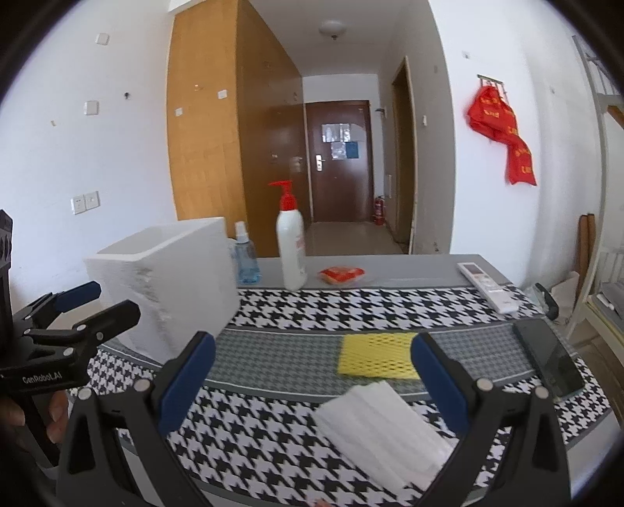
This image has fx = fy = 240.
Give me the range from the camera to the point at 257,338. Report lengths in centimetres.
32.7 cm
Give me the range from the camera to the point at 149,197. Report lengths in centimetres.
124.6 cm
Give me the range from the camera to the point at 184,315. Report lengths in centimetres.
25.9 cm
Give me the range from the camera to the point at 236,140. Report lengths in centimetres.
128.8 cm
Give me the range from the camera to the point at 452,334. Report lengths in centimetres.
29.1 cm
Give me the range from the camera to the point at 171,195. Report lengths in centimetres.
146.6 cm
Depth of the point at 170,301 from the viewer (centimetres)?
23.7 cm
